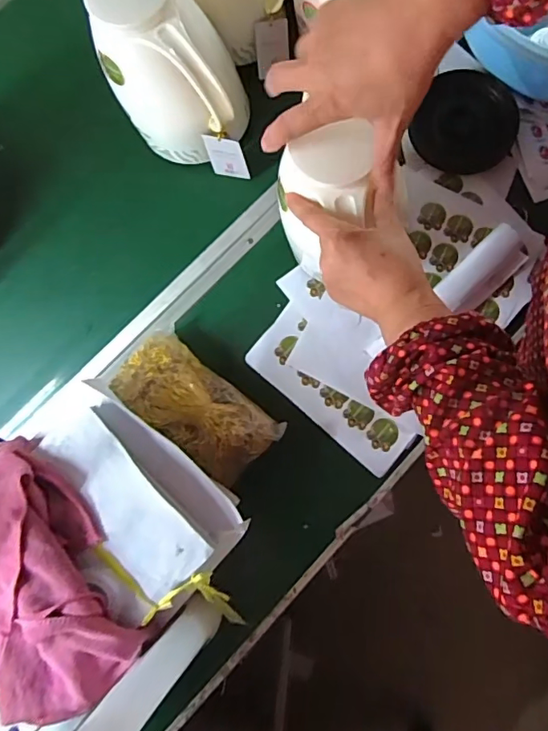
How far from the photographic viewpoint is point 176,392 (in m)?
0.561

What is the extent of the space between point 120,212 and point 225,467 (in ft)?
1.199

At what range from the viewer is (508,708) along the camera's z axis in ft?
3.304

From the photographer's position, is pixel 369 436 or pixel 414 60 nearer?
pixel 414 60

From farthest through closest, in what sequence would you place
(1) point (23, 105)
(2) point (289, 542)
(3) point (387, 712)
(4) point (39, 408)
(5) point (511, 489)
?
1. (3) point (387, 712)
2. (1) point (23, 105)
3. (4) point (39, 408)
4. (2) point (289, 542)
5. (5) point (511, 489)

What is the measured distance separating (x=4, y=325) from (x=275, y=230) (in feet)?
1.200

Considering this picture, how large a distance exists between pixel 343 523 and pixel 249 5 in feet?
2.064

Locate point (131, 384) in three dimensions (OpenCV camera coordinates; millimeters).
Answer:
(-147, 16, 579)

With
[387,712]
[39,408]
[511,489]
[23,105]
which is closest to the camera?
[511,489]

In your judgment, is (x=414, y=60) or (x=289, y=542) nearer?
(x=414, y=60)

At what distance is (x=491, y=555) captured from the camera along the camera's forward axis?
0.302 m

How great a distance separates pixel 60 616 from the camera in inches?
18.74

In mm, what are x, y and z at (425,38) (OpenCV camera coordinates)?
(97, -209, 288)

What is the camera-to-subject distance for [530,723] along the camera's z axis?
0.992 m

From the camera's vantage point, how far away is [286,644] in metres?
1.103

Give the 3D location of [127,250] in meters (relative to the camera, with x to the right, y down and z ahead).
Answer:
(-0.183, -0.154, 0.679)

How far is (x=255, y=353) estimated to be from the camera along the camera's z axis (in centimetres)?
62.0

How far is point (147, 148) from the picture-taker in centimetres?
66.5

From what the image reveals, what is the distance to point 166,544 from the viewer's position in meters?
0.487

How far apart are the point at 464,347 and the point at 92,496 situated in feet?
1.179

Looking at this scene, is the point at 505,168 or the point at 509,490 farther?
the point at 505,168

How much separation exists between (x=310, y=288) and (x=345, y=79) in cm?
31.0

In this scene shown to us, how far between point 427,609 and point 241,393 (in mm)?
879
